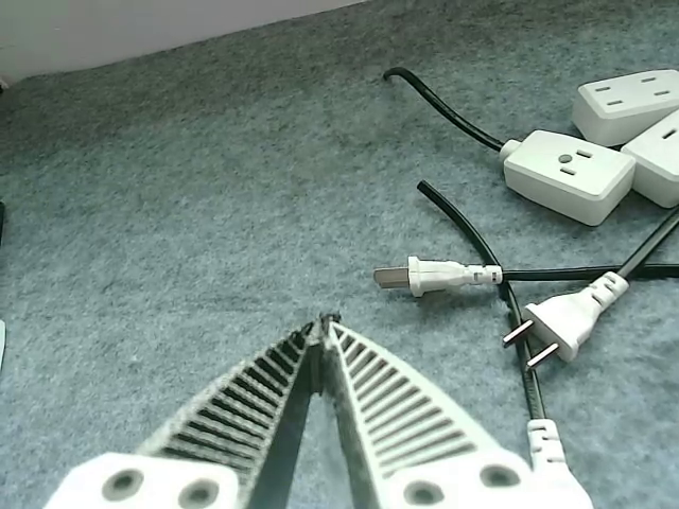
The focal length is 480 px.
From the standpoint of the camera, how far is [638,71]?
0.859ft

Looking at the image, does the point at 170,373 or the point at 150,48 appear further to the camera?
the point at 150,48

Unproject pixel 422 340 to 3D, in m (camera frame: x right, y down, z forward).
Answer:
(0.035, 0.036, 0.202)

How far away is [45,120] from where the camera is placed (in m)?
0.443

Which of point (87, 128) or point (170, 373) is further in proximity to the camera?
point (87, 128)

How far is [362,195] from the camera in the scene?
0.866 feet

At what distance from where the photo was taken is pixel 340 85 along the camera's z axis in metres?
0.337

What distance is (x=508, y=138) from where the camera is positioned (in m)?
0.259

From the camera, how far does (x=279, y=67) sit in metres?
0.377

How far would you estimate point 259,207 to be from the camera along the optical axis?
11.18 inches

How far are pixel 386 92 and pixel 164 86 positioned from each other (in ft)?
0.690

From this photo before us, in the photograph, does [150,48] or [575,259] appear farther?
[150,48]

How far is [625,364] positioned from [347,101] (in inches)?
9.01

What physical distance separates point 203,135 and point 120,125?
0.310 feet

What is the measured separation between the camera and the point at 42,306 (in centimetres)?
28.5

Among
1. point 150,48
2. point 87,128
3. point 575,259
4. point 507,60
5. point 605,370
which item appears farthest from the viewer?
point 150,48

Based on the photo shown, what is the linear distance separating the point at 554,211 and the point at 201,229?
0.193 m

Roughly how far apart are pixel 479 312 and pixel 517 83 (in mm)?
158

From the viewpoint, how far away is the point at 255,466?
7.8 cm

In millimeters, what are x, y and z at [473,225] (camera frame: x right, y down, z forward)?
(65, -14, 230)

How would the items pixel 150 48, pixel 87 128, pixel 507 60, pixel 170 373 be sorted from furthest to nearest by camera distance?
pixel 150 48, pixel 87 128, pixel 507 60, pixel 170 373

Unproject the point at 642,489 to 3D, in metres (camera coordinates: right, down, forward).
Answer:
(0.096, 0.074, 0.150)

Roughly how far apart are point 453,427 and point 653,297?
0.476ft
